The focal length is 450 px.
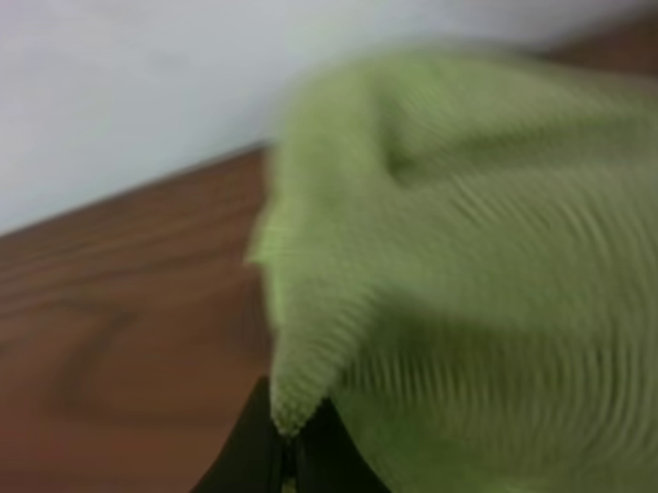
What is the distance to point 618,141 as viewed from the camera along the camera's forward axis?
145 mm

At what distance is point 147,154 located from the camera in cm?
19.8

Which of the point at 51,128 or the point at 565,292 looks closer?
the point at 565,292

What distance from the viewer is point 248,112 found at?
0.614 ft

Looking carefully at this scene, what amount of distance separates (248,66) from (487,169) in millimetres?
95

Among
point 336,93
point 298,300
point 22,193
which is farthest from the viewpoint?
point 22,193

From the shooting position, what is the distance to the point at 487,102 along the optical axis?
16.0cm

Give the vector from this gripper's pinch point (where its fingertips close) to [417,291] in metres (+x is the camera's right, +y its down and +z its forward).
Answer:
(0.037, -0.021, 0.048)

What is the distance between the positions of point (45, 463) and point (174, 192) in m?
0.126

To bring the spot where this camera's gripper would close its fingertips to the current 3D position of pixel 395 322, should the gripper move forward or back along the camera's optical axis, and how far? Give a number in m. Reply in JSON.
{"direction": "forward", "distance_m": 0.048}

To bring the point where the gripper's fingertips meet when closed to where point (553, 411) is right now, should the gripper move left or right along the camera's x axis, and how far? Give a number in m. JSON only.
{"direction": "right", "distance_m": 0.070}

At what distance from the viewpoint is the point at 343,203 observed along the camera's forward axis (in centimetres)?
16.3

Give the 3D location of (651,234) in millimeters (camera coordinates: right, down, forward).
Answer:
(87, -3, 130)

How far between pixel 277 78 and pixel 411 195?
7.2 centimetres

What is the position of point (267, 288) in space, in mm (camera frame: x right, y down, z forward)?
(-23, 16, 168)

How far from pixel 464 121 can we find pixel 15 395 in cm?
22.1

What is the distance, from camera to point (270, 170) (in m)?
0.187

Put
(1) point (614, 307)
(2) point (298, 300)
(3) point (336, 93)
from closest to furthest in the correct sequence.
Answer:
(1) point (614, 307) < (2) point (298, 300) < (3) point (336, 93)

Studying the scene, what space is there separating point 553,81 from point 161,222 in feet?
0.532

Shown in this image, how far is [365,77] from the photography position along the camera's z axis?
0.176 meters

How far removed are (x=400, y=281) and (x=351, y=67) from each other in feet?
0.293

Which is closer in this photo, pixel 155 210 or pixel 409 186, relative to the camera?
pixel 409 186

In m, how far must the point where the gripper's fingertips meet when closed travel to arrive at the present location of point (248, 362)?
0.068

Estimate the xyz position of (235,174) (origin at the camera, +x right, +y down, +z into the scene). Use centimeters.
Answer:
(-4.1, -3.2, 19.2)

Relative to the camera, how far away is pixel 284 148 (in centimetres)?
18.4

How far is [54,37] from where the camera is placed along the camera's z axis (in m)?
0.144

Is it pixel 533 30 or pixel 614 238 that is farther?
pixel 533 30
